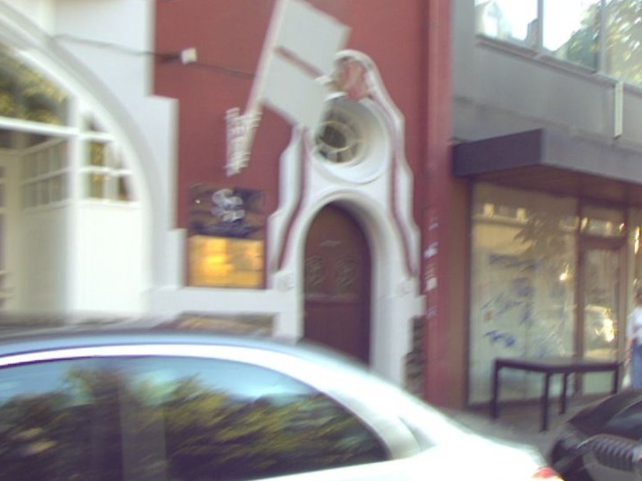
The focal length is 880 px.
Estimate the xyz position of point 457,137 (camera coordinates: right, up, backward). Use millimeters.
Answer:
(1582, 1140, -10231)

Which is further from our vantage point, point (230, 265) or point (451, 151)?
point (451, 151)

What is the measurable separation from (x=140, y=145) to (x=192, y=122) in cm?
55

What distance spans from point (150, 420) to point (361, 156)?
620 centimetres

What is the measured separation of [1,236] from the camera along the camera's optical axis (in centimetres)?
815

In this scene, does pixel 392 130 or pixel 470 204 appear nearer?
pixel 392 130

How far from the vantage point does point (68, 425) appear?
11.4 ft

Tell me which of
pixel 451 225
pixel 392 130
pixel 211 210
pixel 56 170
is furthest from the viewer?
pixel 451 225

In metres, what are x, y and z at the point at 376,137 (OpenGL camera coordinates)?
(0.61, 1.05, -9.56)

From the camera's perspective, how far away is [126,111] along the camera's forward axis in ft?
25.1

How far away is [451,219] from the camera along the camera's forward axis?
33.3 ft

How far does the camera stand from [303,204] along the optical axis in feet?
28.3

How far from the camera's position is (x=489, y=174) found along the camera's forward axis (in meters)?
10.4

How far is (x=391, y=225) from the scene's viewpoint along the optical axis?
946 cm

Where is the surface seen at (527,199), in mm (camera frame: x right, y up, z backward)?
(2615, 491, -11097)

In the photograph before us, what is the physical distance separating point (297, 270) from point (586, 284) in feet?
16.3

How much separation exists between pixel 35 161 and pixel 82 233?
113 cm

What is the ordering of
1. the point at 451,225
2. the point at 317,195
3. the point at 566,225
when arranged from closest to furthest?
1. the point at 317,195
2. the point at 451,225
3. the point at 566,225

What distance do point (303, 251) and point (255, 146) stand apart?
48.5 inches

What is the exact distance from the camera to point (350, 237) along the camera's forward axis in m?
9.45

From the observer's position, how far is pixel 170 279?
777 centimetres

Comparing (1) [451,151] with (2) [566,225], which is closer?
(1) [451,151]

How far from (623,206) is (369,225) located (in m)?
4.73
